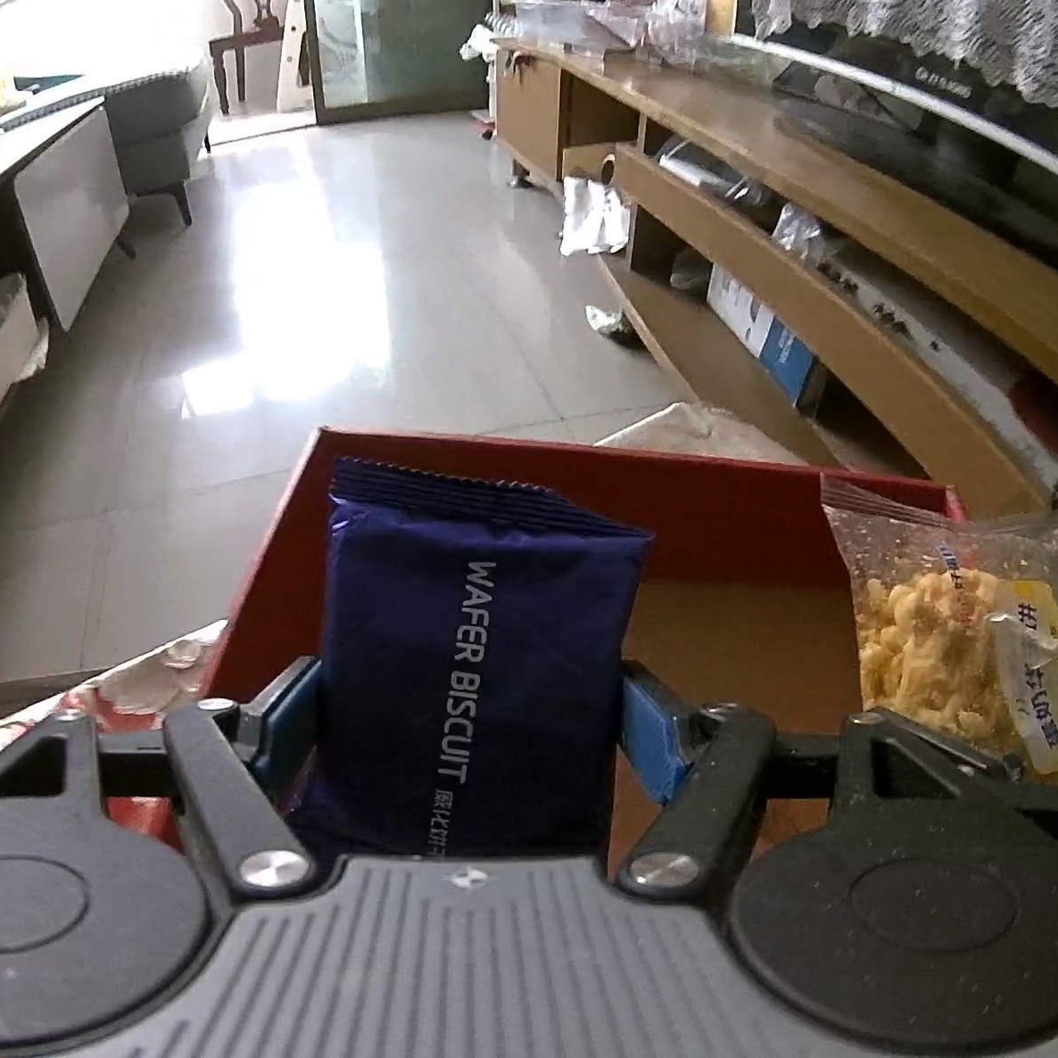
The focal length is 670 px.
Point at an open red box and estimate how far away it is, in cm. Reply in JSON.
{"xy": [606, 457], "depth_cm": 24.8}
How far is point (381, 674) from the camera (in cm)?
12.6
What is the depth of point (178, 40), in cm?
241.8
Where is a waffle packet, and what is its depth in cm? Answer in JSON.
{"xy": [962, 640], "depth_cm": 13.1}
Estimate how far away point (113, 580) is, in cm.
64.0
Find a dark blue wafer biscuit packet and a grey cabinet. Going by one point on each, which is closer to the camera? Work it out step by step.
Dark blue wafer biscuit packet: pixel (476, 657), depth ≈ 12.5 cm
Grey cabinet: pixel (70, 185), depth ≈ 86.8 cm
Depths: 12.5 < 86.8
Answer: dark blue wafer biscuit packet
